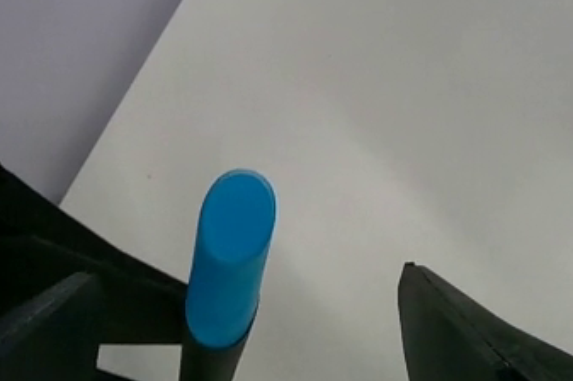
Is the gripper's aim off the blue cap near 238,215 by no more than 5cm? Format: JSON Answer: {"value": true}
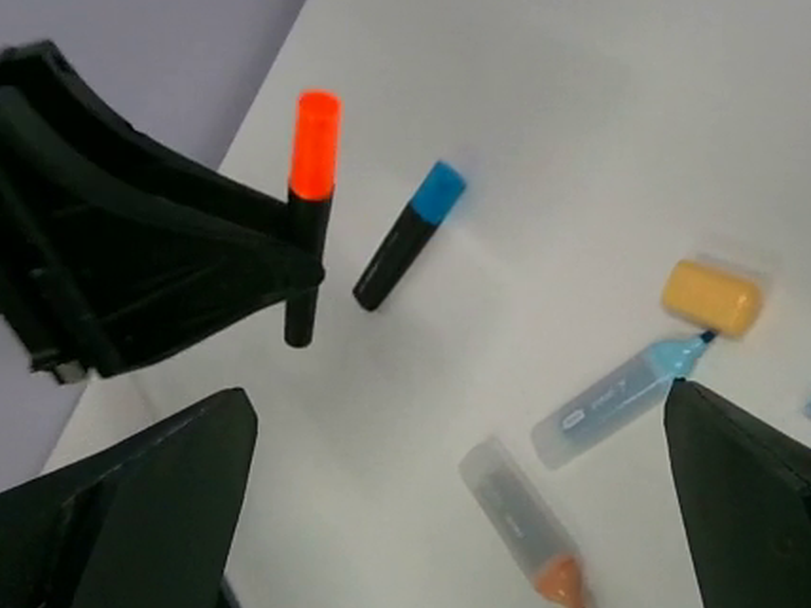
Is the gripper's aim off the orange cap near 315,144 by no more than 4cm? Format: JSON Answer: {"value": false}
